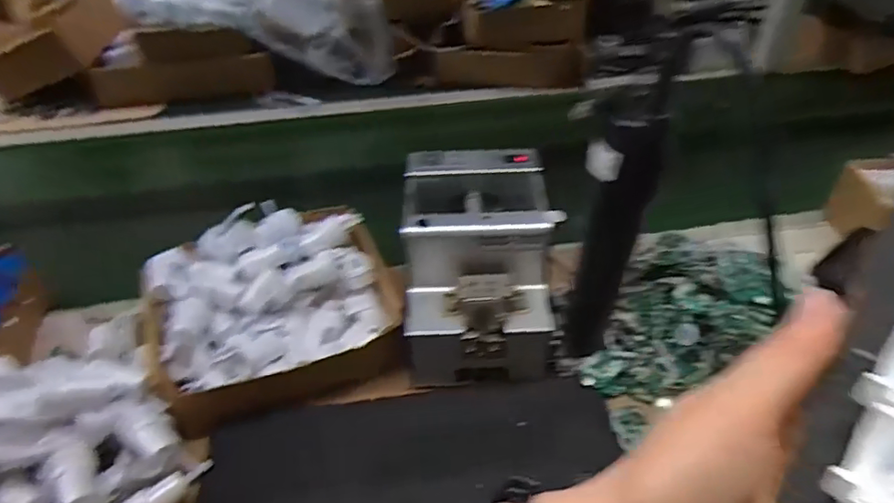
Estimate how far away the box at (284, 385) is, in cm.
54.0
